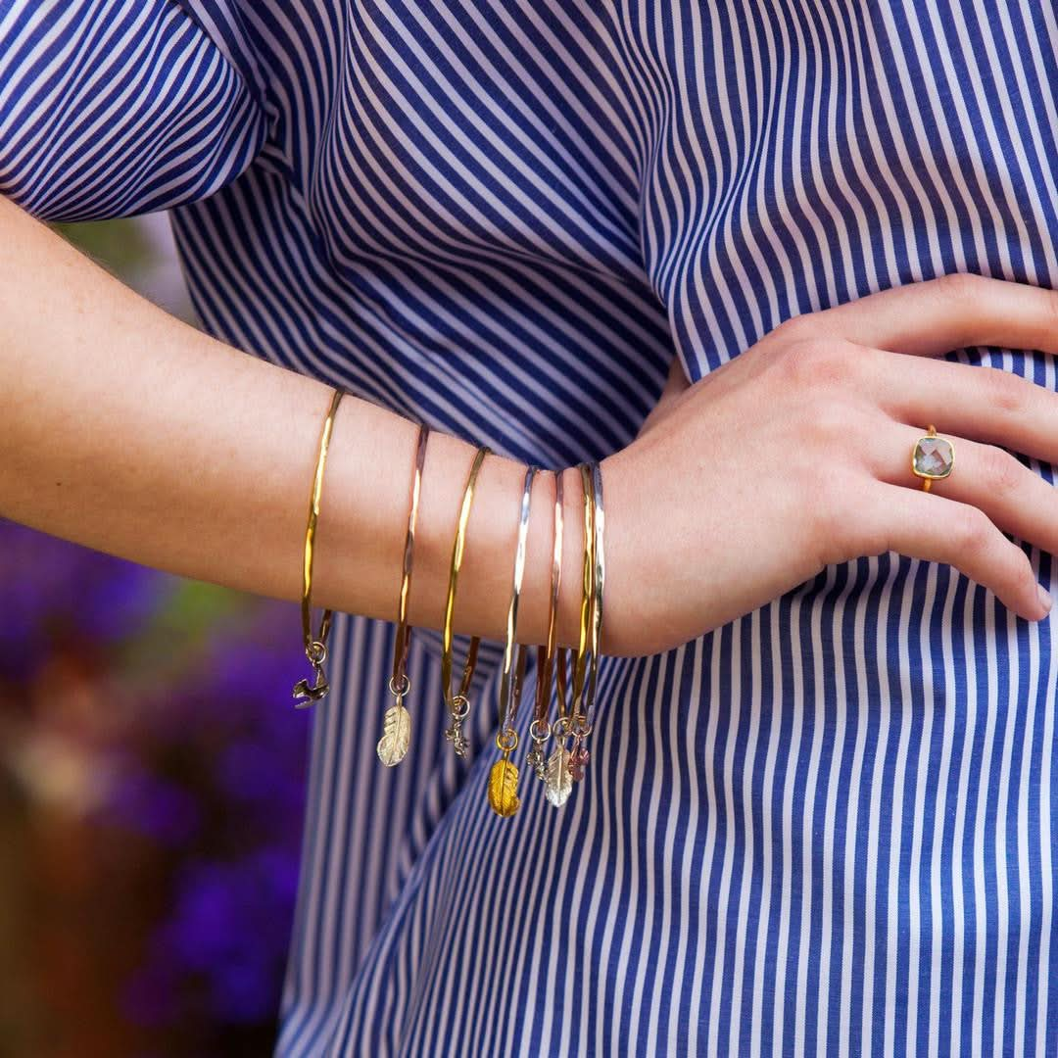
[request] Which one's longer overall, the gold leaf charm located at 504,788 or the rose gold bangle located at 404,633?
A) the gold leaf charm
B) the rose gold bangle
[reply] B)
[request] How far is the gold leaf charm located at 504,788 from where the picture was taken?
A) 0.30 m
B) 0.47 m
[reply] B)
